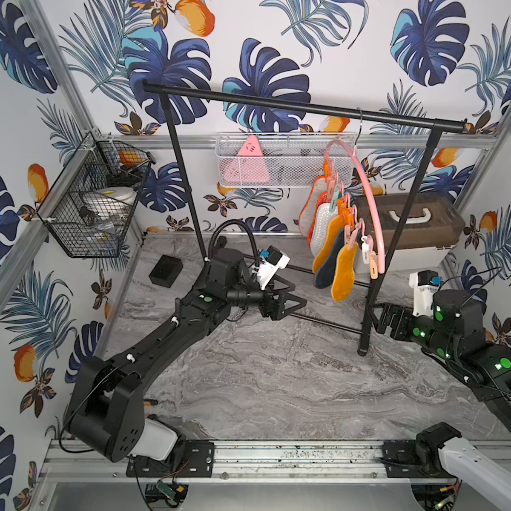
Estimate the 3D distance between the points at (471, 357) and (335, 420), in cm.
44.1
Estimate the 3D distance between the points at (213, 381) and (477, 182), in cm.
103.9
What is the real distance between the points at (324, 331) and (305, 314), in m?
0.08
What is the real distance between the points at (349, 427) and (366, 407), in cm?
7.0
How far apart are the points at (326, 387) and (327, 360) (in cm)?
7.6
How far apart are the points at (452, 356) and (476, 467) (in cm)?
24.4
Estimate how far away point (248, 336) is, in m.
0.97
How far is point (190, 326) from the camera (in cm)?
55.5
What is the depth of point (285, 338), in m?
0.97
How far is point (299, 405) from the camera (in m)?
0.84
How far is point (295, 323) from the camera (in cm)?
98.9
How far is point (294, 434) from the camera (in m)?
0.80
